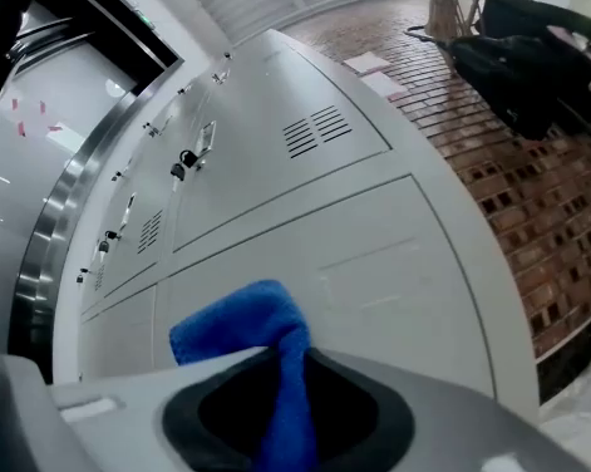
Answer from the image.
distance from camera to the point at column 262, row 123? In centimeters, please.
24.6 cm
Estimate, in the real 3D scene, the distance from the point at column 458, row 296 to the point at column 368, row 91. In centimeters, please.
23.1 cm
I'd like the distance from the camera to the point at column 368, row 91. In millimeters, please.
190 mm
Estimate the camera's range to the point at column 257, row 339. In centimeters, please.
10.5 cm
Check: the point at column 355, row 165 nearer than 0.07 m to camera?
no
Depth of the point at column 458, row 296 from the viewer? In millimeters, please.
85 mm
